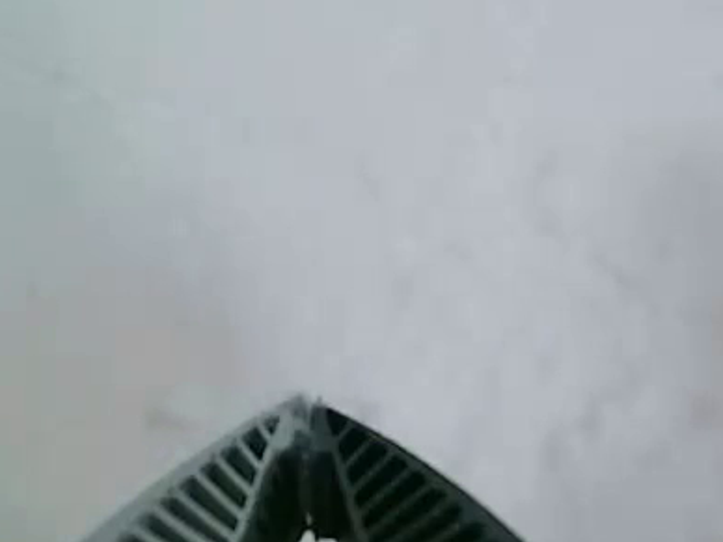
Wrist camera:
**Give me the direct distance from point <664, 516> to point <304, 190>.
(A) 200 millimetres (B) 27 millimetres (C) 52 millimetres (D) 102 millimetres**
D

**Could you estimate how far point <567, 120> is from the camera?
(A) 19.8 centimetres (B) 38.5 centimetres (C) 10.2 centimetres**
A

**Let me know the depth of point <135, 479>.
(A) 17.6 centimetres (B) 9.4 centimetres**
A

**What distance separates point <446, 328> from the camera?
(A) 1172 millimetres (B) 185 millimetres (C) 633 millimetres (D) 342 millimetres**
B

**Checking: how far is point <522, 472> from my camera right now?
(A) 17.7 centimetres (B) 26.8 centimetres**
A

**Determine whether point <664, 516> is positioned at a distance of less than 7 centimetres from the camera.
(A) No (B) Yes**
A

